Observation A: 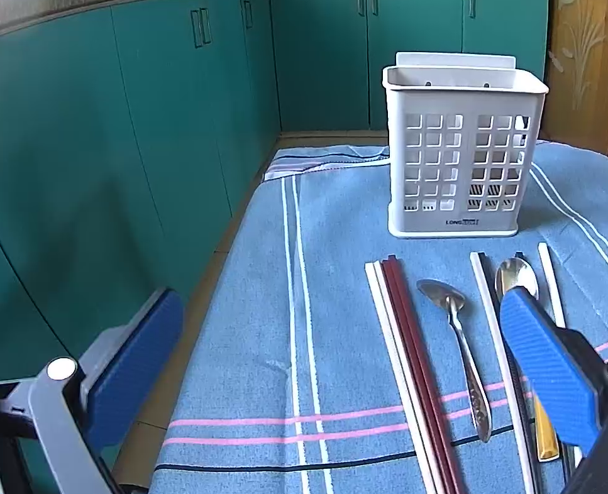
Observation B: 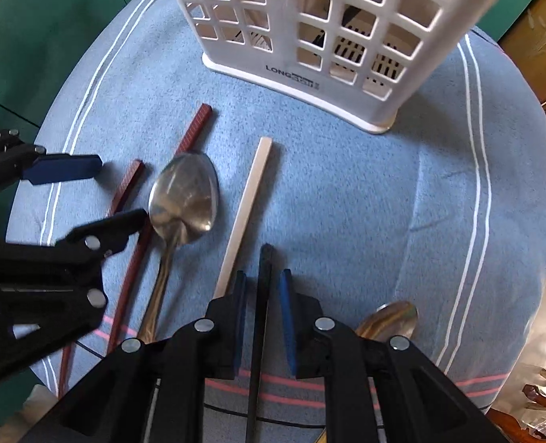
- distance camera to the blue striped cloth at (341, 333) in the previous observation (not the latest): 30.0cm
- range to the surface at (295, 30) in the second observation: 8.3cm
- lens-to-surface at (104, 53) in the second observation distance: 14.7cm
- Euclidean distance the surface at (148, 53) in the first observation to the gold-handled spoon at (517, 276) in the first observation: 74.5cm
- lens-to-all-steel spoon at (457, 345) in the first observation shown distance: 27.5cm
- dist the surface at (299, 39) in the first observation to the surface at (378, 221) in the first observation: 137.8cm
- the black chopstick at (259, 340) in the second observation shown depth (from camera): 12.8cm
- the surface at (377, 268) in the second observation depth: 13.0cm
